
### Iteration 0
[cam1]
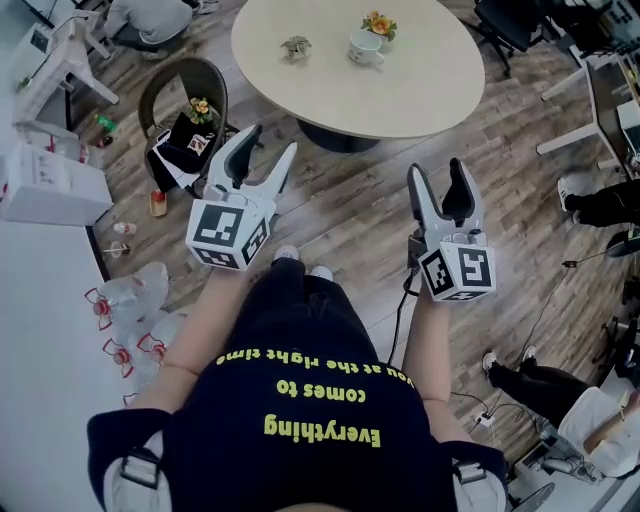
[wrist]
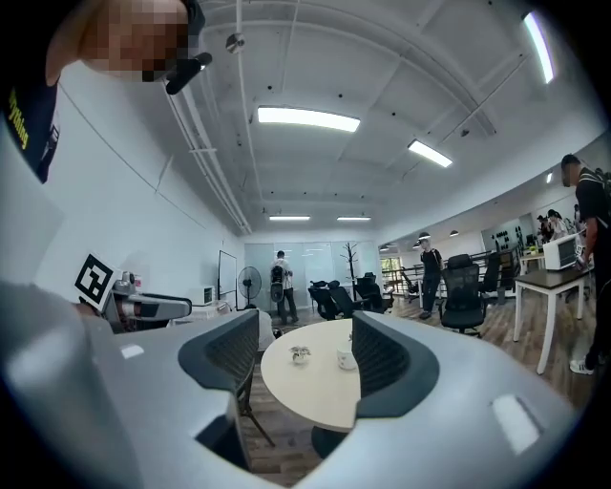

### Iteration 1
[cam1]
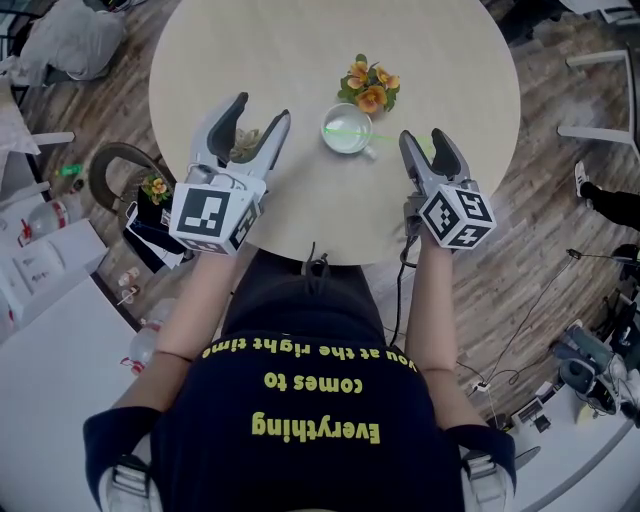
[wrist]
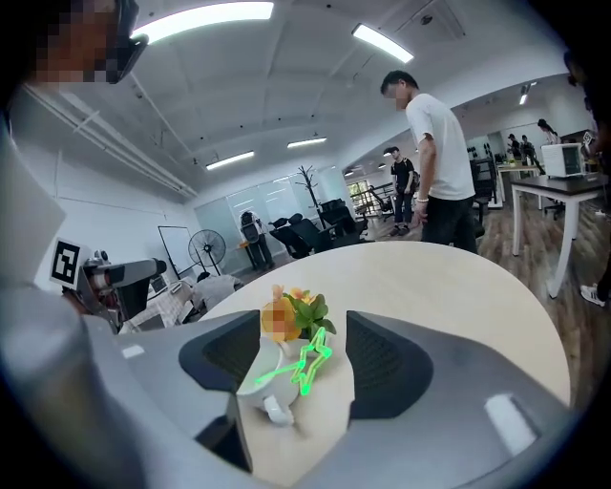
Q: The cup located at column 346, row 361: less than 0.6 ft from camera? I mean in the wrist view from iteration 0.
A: No
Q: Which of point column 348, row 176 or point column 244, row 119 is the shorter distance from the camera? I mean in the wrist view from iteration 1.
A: Between point column 244, row 119 and point column 348, row 176, the nearer to the camera turns out to be point column 244, row 119.
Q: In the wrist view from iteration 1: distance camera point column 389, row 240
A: The distance from the camera to point column 389, row 240 comes out to 8.1 ft.
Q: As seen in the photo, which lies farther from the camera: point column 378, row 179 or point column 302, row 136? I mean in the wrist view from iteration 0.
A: Between point column 302, row 136 and point column 378, row 179, the one that lies farther from the camera is point column 378, row 179.
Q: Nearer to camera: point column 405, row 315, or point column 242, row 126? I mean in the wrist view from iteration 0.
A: Of point column 405, row 315 and point column 242, row 126, the one in front from the camera's view is point column 242, row 126.
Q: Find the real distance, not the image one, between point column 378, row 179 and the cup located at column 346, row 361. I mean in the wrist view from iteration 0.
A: Taking depth into account, point column 378, row 179 and the cup located at column 346, row 361 are 15.0 ft apart.
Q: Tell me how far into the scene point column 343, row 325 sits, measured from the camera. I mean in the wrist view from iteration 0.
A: Measured from the camera, point column 343, row 325 is 3.4 ft away.
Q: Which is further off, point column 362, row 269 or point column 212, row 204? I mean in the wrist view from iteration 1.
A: When point column 362, row 269 and point column 212, row 204 are compared by camera distance, the farther is point column 212, row 204.
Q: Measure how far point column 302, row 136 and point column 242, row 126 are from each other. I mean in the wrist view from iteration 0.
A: The straight-line distance between point column 302, row 136 and point column 242, row 126 is 3.8 ft.
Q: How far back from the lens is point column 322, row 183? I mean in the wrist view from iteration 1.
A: The scene depth at point column 322, row 183 is 16.3 ft.
